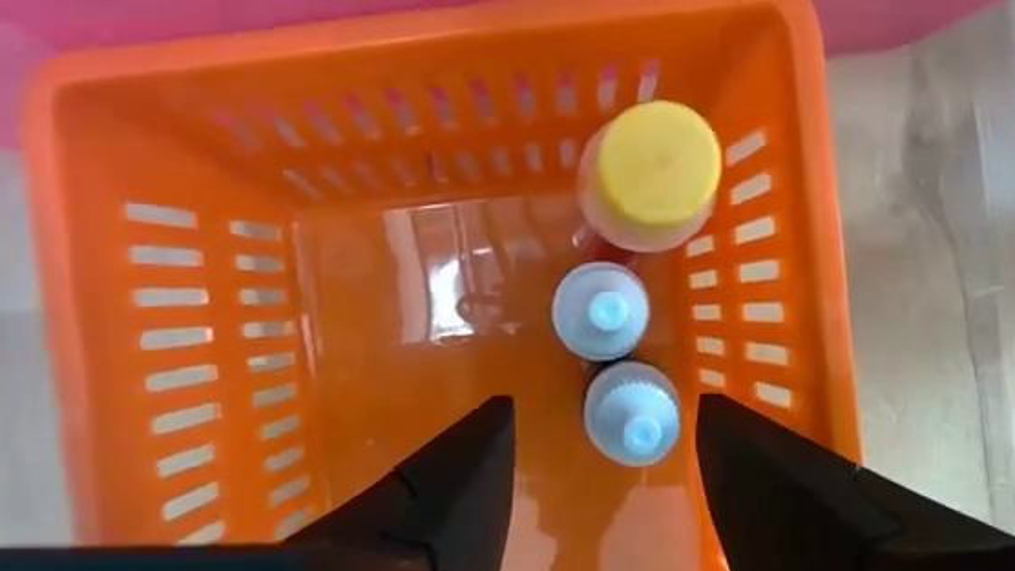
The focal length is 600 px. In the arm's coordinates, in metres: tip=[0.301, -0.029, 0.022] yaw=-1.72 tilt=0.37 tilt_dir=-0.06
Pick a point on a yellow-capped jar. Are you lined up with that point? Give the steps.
Yellow-capped jar: at (656, 174)
Going straight down, the gripper lands at: (619, 425)
Gap right in the picture ≈ 0.003 m
Gap up in the picture ≈ 0.037 m
Picture right, in the arm's axes = (cos(yaw), sin(yaw)) = (cos(-1.72), sin(-1.72)) = (-0.149, -0.989)
Picture up, in the arm's axes = (-sin(yaw), cos(yaw)) = (0.989, -0.149)
Move = gap right * picture right + gap up * picture up = 0.003 * (-0.149, -0.989) + 0.037 * (0.989, -0.149) = (0.036, -0.008) m
Goal = tip + move = (0.301, -0.029) + (0.036, -0.008) = (0.337, -0.037) m
Distance to move = sqrt(0.036^2 + (-0.008)^2) = 0.037 m
Lined up (within 0.02 m)? 0.037 >= 0.02, so no
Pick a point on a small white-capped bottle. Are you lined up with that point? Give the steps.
Small white-capped bottle: at (634, 411)
Going straight down, the gripper lands at: (619, 425)
Gap right in the picture ≈ 0.002 m
Gap up in the picture ≈ 0.004 m
Picture right, in the arm's axes = (cos(yaw), sin(yaw)) = (cos(-1.72), sin(-1.72)) = (-0.149, -0.989)
Picture up, in the arm's axes = (-sin(yaw), cos(yaw)) = (0.989, -0.149)
Move = gap right * picture right + gap up * picture up = 0.002 * (-0.149, -0.989) + 0.004 * (0.989, -0.149) = (0.004, -0.003) m
Goal = tip + move = (0.301, -0.029) + (0.004, -0.003) = (0.305, -0.032) m
Distance to move = sqrt(0.004^2 + (-0.003)^2) = 0.005 m
Lined up (within 0.02 m)? 0.005 < 0.02, so yes
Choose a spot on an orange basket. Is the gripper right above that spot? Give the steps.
Orange basket: at (203, 274)
Going straight down, the gripper lands at: (619, 425)
Gap right in the picture ≈ -0.076 m
Gap up in the picture ≈ 0.028 m
Picture right, in the arm's axes = (cos(yaw), sin(yaw)) = (cos(-1.72), sin(-1.72)) = (-0.149, -0.989)
Picture up, in the arm's axes = (-sin(yaw), cos(yaw)) = (0.989, -0.149)
Move = gap right * picture right + gap up * picture up = -0.076 * (-0.149, -0.989) + 0.028 * (0.989, -0.149) = (0.039, 0.071) m
Goal = tip + move = (0.301, -0.029) + (0.039, 0.071) = (0.340, 0.042) m
Distance to move = sqrt(0.039^2 + 0.071^2) = 0.081 m
Lined up (within 0.02 m)? 0.081 >= 0.02, so no
